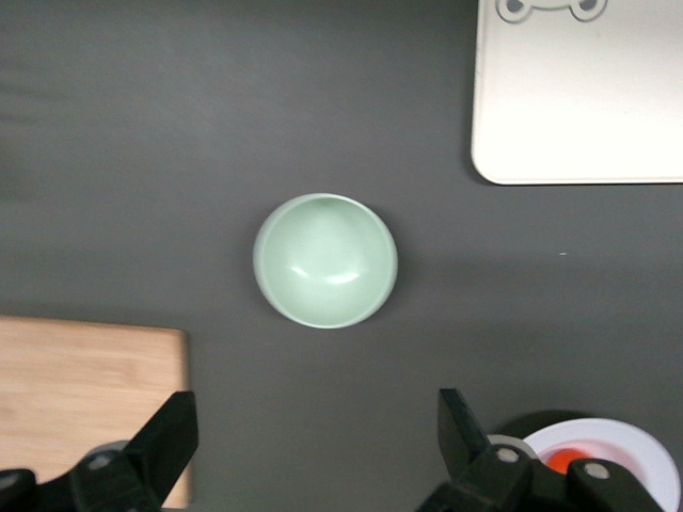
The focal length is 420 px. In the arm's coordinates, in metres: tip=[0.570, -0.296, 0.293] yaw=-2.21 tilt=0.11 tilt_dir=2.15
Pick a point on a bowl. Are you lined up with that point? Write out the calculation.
Bowl: at (326, 259)
Spot straight below the gripper: (345, 266)
Offset right in the picture ≈ -0.022 m
Offset up in the picture ≈ 0.007 m
Picture right, in the arm's axes = (cos(yaw), sin(yaw)) = (cos(-2.21), sin(-2.21)) = (-0.597, -0.803)
Picture up, in the arm's axes = (-sin(yaw), cos(yaw)) = (0.803, -0.597)
Move = offset right · picture right + offset up · picture up = -0.022 · (-0.597, -0.803) + 0.007 · (0.803, -0.597) = (0.019, 0.013) m
New position = tip + move = (0.570, -0.296) + (0.019, 0.013) = (0.589, -0.283) m
Length of the move = √(0.019² + 0.013²) = 0.023 m
Lined up (within 0.02 m)? 0.023 ≥ 0.02, so no
